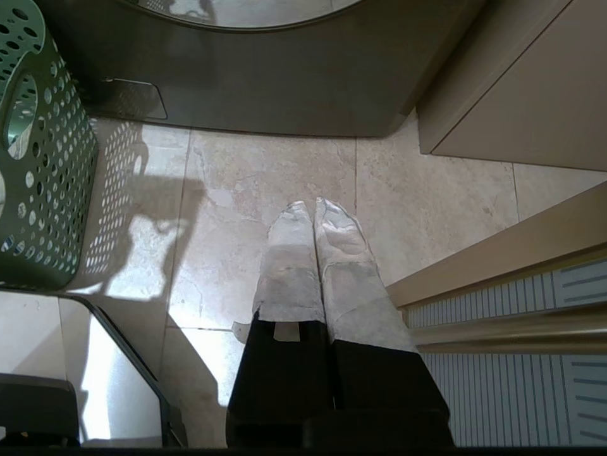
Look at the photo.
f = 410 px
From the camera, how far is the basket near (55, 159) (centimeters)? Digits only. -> 55.6
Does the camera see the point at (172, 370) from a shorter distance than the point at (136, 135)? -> yes
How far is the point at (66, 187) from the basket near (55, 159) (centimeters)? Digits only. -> 6.0
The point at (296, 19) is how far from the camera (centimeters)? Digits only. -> 51.8
